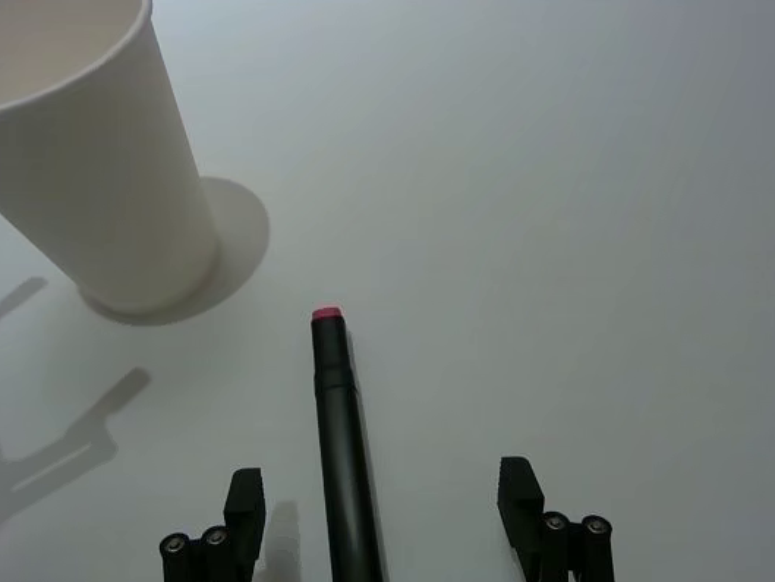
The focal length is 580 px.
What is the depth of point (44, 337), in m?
0.260
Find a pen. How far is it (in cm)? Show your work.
Pixel: (343, 444)
Edge pixels: (321, 457), (368, 453)
Size in pixels = sqrt((368 - 321)^2 + (457 - 453)^2) = 47 px
True size ≈ 1.6 cm
Distance = focal length * true size / size in pixels = 580 * 1.6 / 47 = 19.7 cm
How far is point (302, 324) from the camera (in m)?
0.253
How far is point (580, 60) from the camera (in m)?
0.336
